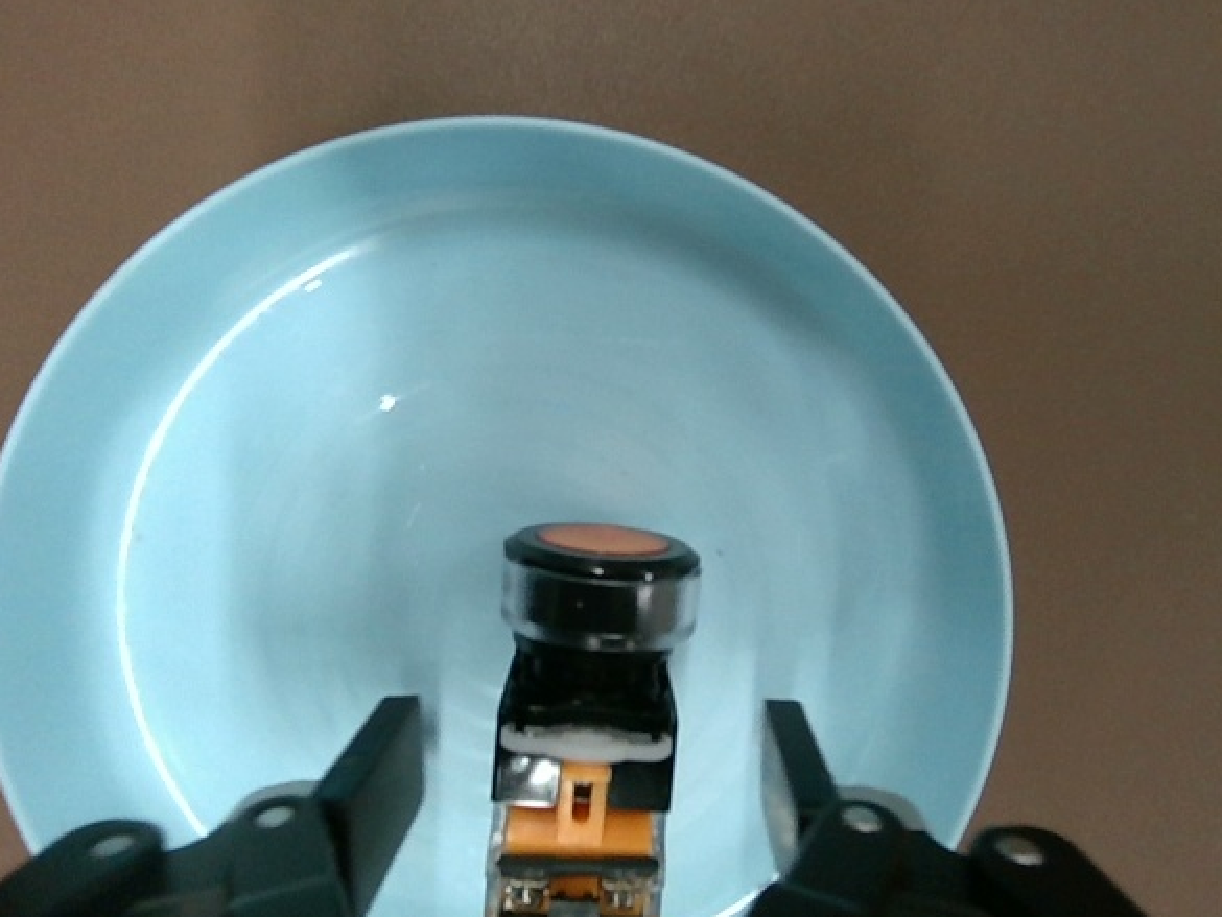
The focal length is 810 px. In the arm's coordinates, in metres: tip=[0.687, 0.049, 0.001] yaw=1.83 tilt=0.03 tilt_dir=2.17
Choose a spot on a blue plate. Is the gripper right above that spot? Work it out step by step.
Blue plate: at (423, 341)
Going straight down, the gripper lands at: (590, 762)
Gap right in the image ~ -0.029 m
Gap up in the image ~ 0.085 m
Image right, in the arm's axes = (cos(yaw), sin(yaw)) = (cos(1.83), sin(1.83)) = (-0.256, 0.967)
Image up, in the arm's axes = (-sin(yaw), cos(yaw)) = (-0.967, -0.256)
Move = gap right * image right + gap up * image up = -0.029 * (-0.256, 0.967) + 0.085 * (-0.967, -0.256) = (-0.075, -0.050) m
Goal = tip + move = (0.687, 0.049) + (-0.075, -0.050) = (0.612, -0.001) m
Length of the move = sqrt((-0.075)**2 + (-0.050)**2) = 0.090 m
Lined up (within 0.02 m)? 0.090 >= 0.02, so no
